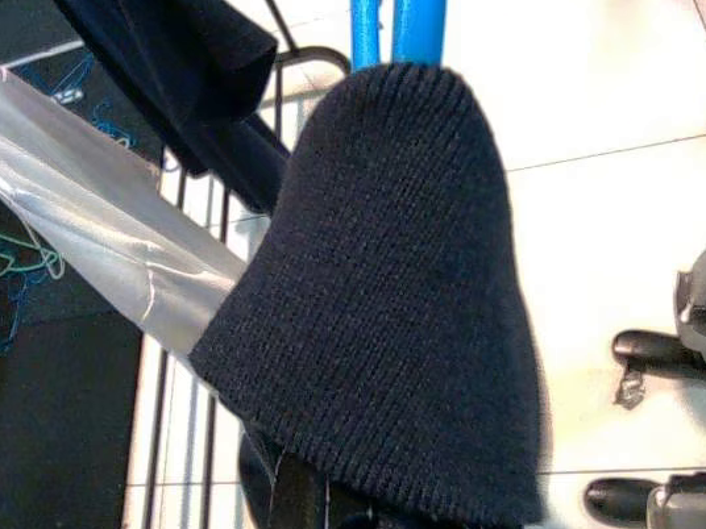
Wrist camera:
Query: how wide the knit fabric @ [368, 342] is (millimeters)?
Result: roughly 43 mm
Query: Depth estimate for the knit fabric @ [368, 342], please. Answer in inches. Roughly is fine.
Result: Roughly 3 in.
